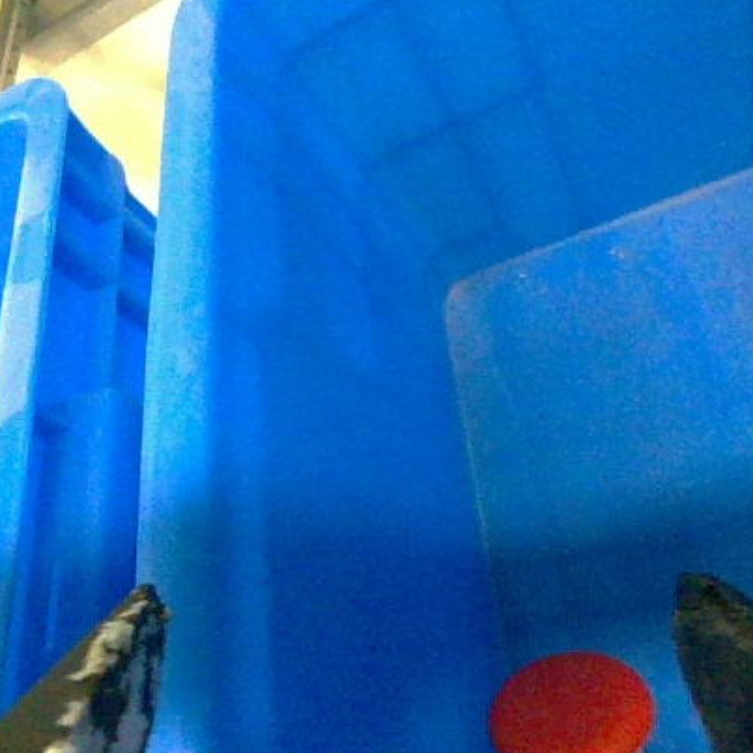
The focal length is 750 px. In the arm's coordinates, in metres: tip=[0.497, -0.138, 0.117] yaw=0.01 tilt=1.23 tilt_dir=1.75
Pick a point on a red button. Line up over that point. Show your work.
Red button: at (574, 722)
Going straight down, the gripper lands at: (528, 702)
Offset right in the image ≈ 0.008 m
Offset up in the image ≈ -0.005 m
Image right, in the arm's axes = (cos(yaw), sin(yaw)) = (cos(0.01), sin(0.01)) = (1.000, 0.010)
Image up, in the arm's axes = (-sin(yaw), cos(yaw)) = (-0.010, 1.000)
Move = offset right · image right + offset up · image up = 0.008 · (1.000, 0.010) + (-0.005) · (-0.010, 1.000) = (0.008, -0.005) m
Target = tip + move = (0.497, -0.138) + (0.008, -0.005) = (0.505, -0.143) m
Distance to move = √(0.008² + (-0.005)²) = 0.009 m
Already lined up (within 0.02 m)? 0.009 < 0.02, so yes
